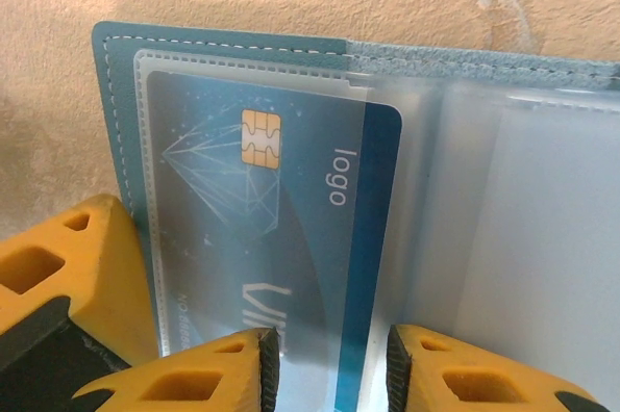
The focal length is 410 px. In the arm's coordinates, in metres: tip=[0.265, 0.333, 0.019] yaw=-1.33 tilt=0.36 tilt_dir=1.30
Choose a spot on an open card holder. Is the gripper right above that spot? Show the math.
Open card holder: at (115, 106)
Where the gripper would land: (333, 345)
Error right in the picture ~ -0.052 m
Error up in the picture ~ 0.053 m
Picture right, in the arm's axes = (cos(yaw), sin(yaw)) = (cos(-1.33), sin(-1.33)) = (0.238, -0.971)
Picture up, in the arm's axes = (-sin(yaw), cos(yaw)) = (0.971, 0.238)
Move = error right * picture right + error up * picture up = -0.052 * (0.238, -0.971) + 0.053 * (0.971, 0.238) = (0.039, 0.063) m
Goal = tip + move = (0.265, 0.333) + (0.039, 0.063) = (0.304, 0.396) m
Distance to move = sqrt(0.039**2 + 0.063**2) = 0.074 m
Lined up (within 0.02 m)? 0.074 >= 0.02, so no
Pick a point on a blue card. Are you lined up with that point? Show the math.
Blue card: at (281, 262)
Where the gripper would land: (333, 345)
Error right in the picture ~ -0.011 m
Error up in the picture ~ 0.020 m
Picture right, in the arm's axes = (cos(yaw), sin(yaw)) = (cos(-1.33), sin(-1.33)) = (0.238, -0.971)
Picture up, in the arm's axes = (-sin(yaw), cos(yaw)) = (0.971, 0.238)
Move = error right * picture right + error up * picture up = -0.011 * (0.238, -0.971) + 0.020 * (0.971, 0.238) = (0.017, 0.015) m
Goal = tip + move = (0.265, 0.333) + (0.017, 0.015) = (0.282, 0.348) m
Distance to move = sqrt(0.017**2 + 0.015**2) = 0.023 m
Lined up (within 0.02 m)? 0.023 >= 0.02, so no
